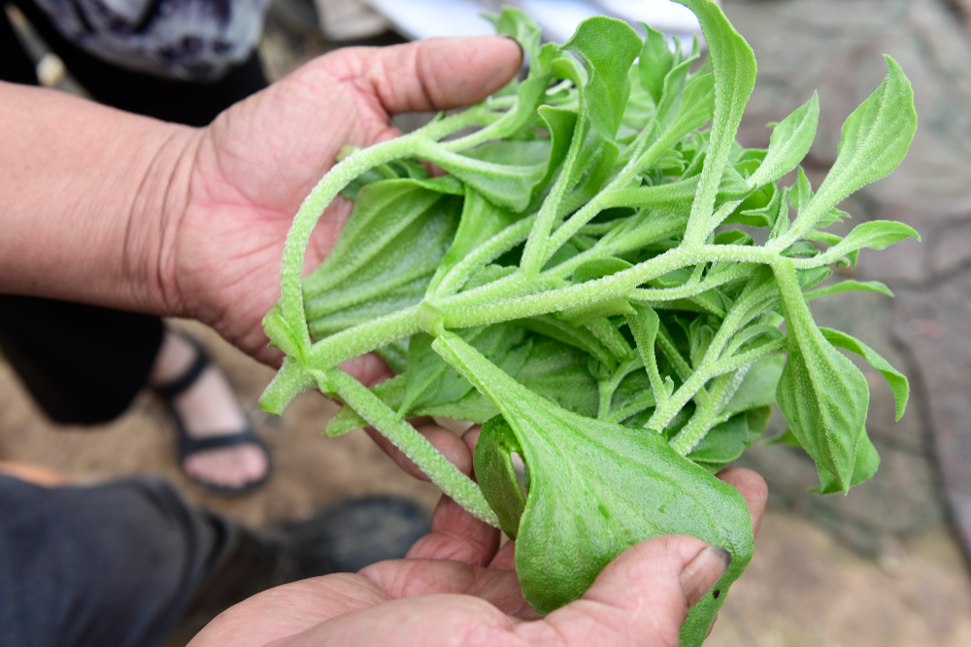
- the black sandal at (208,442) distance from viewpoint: 68.2 centimeters
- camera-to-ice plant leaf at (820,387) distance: 28.1 centimeters
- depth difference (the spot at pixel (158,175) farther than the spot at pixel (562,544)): 12.8 centimeters
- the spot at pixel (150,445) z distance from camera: 71.7 centimeters
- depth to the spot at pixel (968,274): 72.2 centimeters
